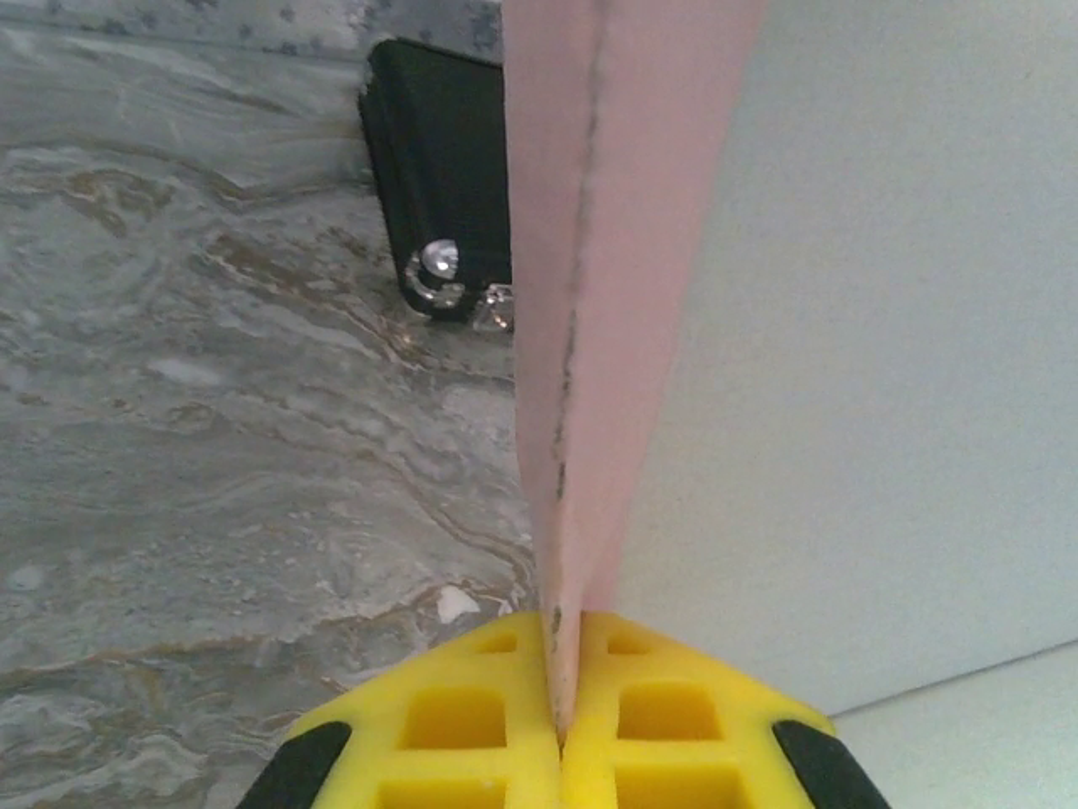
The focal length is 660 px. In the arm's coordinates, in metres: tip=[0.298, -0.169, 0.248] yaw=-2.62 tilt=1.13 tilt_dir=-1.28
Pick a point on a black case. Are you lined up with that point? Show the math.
Black case: at (432, 101)
Spot straight below the gripper: (303, 802)
Gap right in the picture ≈ -0.016 m (as if seen from straight overhead; perspective puts the point's pixel right of the landing spot)
Gap up in the picture ≈ 0.384 m
Picture right, in the arm's axes = (cos(yaw), sin(yaw)) = (cos(-2.62), sin(-2.62)) = (-0.867, -0.498)
Picture up, in the arm's axes = (-sin(yaw), cos(yaw)) = (0.498, -0.867)
Move = gap right * picture right + gap up * picture up = -0.016 * (-0.867, -0.498) + 0.384 * (0.498, -0.867) = (0.205, -0.325) m
Target = tip + move = (0.298, -0.169) + (0.205, -0.325) = (0.503, -0.494) m
Distance to move = sqrt(0.205^2 + (-0.325)^2) = 0.384 m
Lined up (within 0.02 m)? 0.384 >= 0.02, so no
